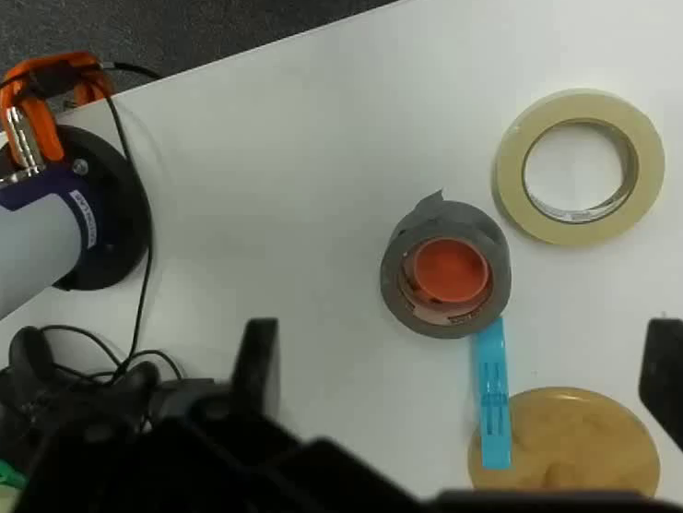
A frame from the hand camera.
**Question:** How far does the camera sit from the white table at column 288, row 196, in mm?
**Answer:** 588 mm.

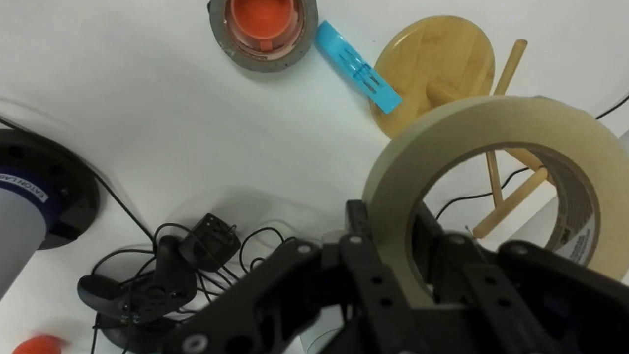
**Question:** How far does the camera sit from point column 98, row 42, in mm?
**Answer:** 374 mm.

